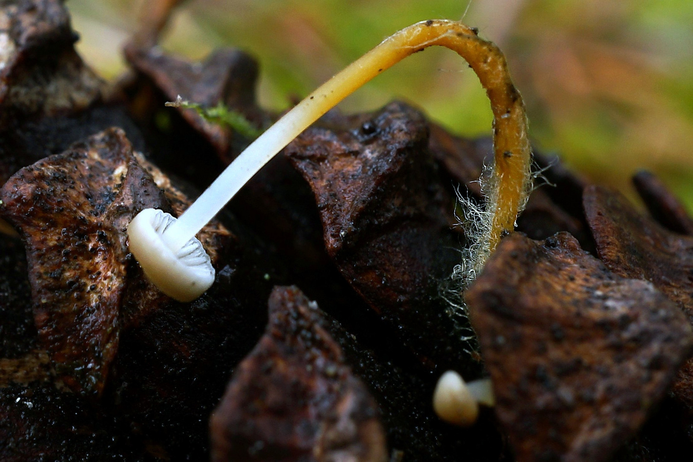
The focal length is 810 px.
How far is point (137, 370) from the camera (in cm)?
5.2
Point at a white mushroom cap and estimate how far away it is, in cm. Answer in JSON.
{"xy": [168, 262], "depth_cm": 5.0}
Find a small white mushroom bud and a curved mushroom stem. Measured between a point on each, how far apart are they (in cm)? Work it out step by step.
Small white mushroom bud: pixel (461, 398), depth ≈ 5.0 cm
Curved mushroom stem: pixel (358, 75), depth ≈ 5.6 cm
Offset in the image plane ≈ 2.2 cm
Depth offset = 5.6 - 5.0 = 0.6 cm
Distance = sqrt(offset in the image plane^2 + depth offset^2) = sqrt(2.2^2 + 0.6^2) = 2.3 cm
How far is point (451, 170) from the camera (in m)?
0.065
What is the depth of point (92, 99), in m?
0.067
